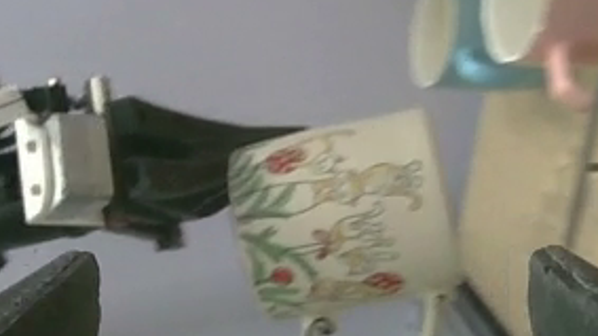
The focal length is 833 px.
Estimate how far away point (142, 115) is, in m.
0.429
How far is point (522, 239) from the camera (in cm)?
68.0
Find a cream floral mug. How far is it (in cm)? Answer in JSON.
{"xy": [348, 216], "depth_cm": 42.4}
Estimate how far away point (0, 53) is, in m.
0.725
